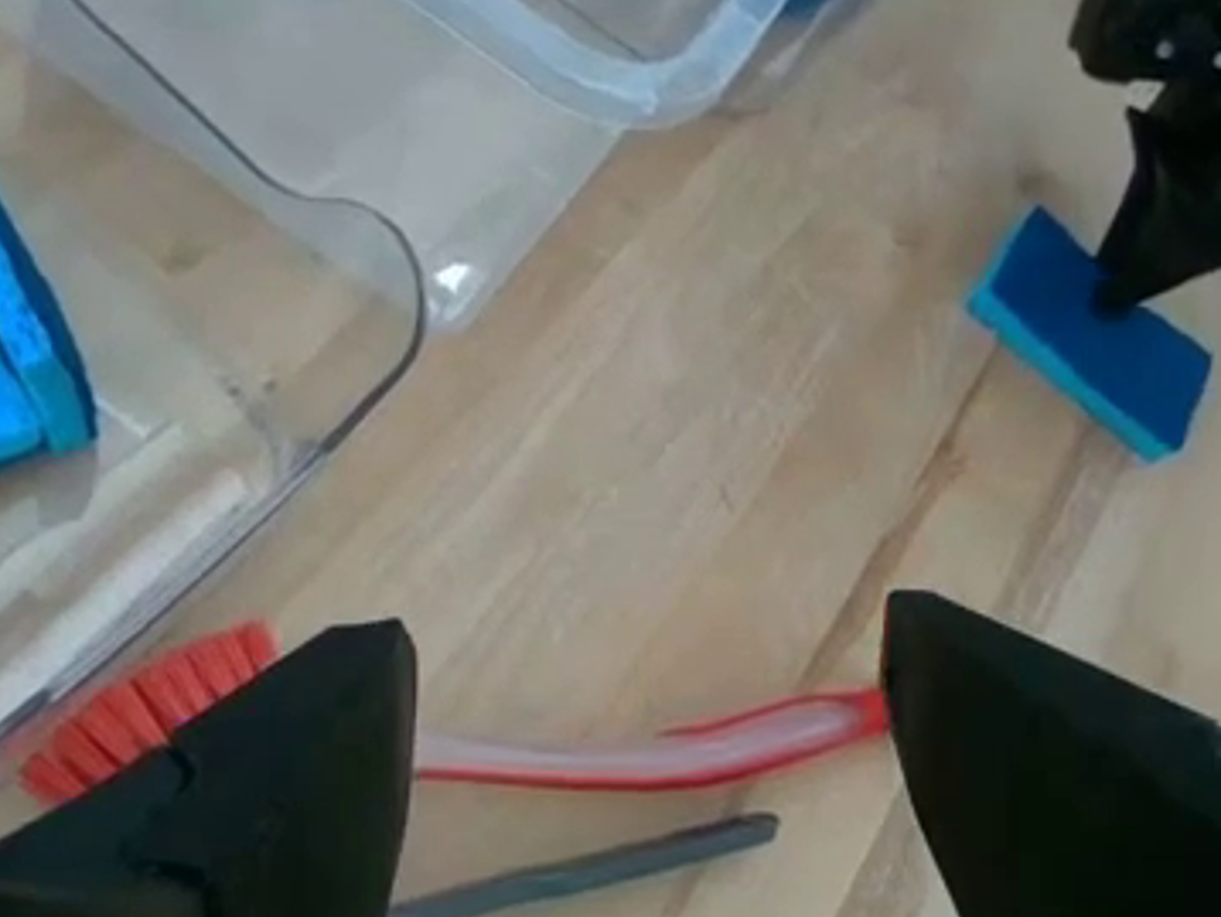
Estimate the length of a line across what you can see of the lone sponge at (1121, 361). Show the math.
Physical span ≈ 10.6 cm
Endpoints: (997, 254), (1191, 421)
Apparent span = √((1191 - 997)² + (421 - 254)²) = 256 px
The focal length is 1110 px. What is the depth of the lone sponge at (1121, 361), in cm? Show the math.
Depth = focal length · physical span / apparent span = 1110 · 10.6 / 256 = 46.0 cm
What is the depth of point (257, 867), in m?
0.066
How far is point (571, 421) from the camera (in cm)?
37.2
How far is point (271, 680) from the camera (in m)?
0.087
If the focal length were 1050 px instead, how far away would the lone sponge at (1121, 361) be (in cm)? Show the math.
Depth = focal length · physical span / apparent span = 1050 · 10.6 / 256 = 43.5 cm
